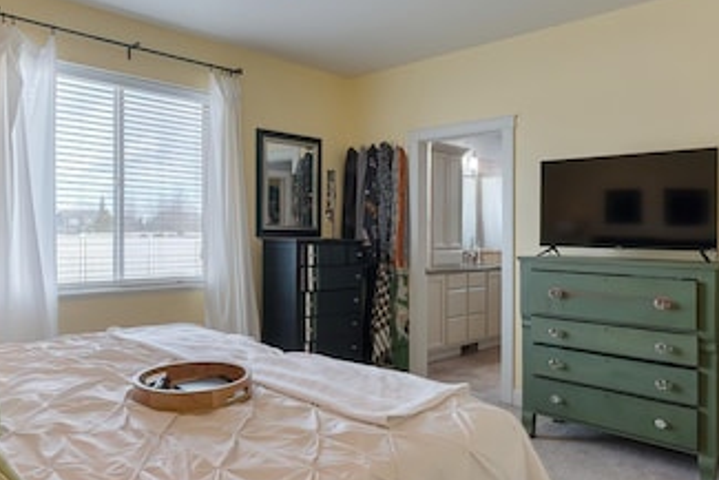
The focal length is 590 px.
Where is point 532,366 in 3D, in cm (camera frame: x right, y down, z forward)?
(102, 76, 371)

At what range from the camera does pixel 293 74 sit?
4833mm

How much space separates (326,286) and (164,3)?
87.6 inches

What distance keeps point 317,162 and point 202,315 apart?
5.46 ft

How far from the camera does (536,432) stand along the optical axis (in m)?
3.81

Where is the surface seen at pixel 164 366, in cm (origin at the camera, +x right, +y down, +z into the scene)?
(-68, 43, 197)

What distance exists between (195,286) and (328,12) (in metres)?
2.08

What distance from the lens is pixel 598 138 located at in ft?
13.1

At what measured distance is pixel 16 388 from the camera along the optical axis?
1.79 m

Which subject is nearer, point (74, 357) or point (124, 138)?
point (74, 357)

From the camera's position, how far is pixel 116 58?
368 cm

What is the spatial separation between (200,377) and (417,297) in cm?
320

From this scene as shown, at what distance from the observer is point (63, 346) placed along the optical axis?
7.84 feet

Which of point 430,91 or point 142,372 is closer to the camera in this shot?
point 142,372

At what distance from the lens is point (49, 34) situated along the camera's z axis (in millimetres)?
3341

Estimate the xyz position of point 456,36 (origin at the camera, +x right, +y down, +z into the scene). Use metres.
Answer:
(0.67, -1.46, 4.30)

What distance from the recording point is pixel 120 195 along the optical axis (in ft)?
12.4

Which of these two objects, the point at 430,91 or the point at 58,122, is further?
the point at 430,91

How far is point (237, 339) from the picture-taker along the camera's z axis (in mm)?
2663

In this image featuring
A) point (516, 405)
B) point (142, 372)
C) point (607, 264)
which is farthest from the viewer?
point (516, 405)

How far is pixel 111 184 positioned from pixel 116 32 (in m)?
0.99

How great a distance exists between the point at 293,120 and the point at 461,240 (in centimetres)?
279

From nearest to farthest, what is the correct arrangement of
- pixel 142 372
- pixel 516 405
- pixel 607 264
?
1. pixel 142 372
2. pixel 607 264
3. pixel 516 405
